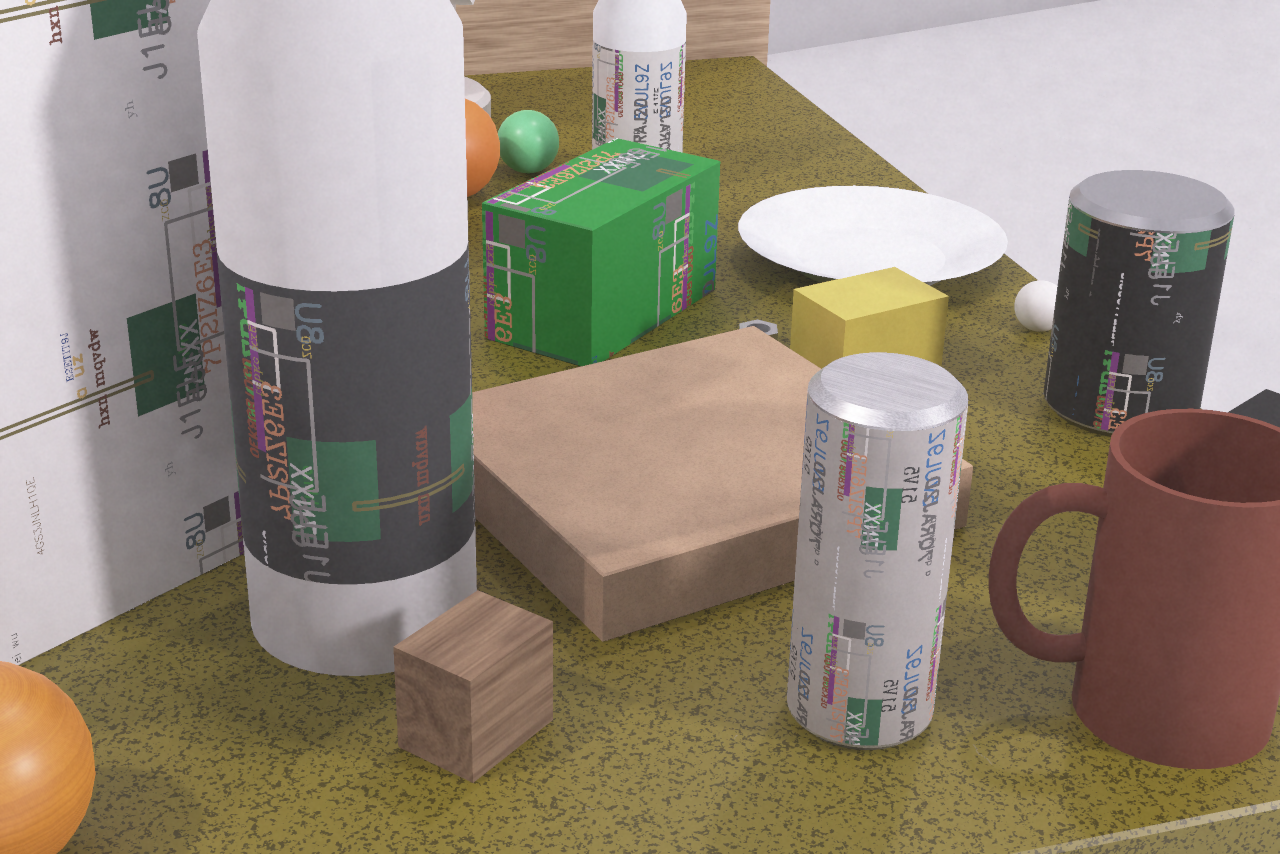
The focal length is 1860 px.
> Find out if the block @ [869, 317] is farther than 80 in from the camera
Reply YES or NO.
NO.
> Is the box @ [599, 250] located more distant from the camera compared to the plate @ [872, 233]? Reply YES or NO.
NO.
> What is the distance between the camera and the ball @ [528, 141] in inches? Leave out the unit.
45.8
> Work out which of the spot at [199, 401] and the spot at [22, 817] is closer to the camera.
spot at [22, 817]
